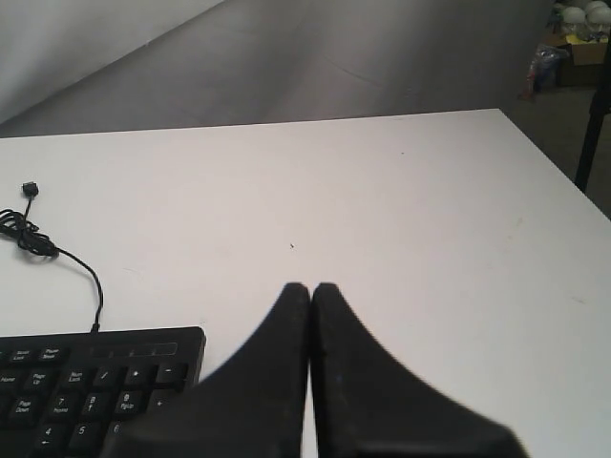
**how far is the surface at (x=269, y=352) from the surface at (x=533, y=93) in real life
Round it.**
approximately 40 inches

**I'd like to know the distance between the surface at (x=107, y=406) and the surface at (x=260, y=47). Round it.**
approximately 28 inches

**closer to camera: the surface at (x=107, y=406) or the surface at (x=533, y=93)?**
the surface at (x=107, y=406)

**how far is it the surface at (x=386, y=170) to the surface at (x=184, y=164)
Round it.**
approximately 10 inches

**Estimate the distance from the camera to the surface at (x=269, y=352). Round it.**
approximately 3 inches

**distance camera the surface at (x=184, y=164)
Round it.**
approximately 23 inches

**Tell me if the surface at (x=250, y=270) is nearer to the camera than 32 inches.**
yep

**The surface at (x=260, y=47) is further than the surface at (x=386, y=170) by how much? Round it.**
approximately 12 inches

